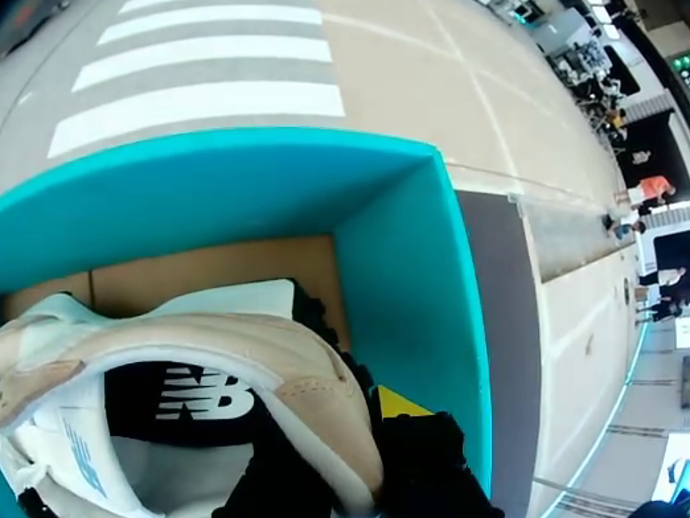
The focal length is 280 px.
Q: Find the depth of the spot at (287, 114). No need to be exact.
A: 1114 mm
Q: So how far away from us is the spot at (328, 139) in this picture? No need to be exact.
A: 98 mm
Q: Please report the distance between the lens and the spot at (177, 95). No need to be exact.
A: 923 mm
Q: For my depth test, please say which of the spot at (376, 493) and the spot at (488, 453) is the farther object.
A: the spot at (488, 453)
